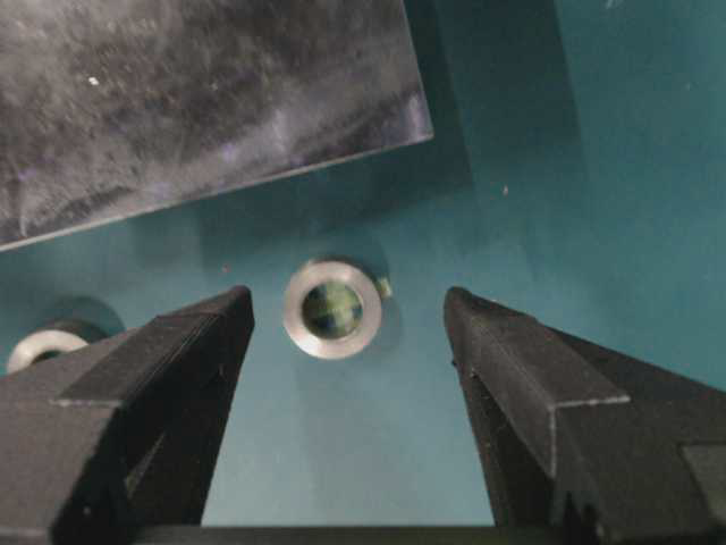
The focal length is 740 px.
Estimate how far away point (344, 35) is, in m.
0.157
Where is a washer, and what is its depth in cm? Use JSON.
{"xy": [319, 273], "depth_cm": 18.3}
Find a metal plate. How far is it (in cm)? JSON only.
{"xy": [142, 105], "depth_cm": 15.8}
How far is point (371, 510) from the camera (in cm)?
20.7
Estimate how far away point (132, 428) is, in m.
0.095
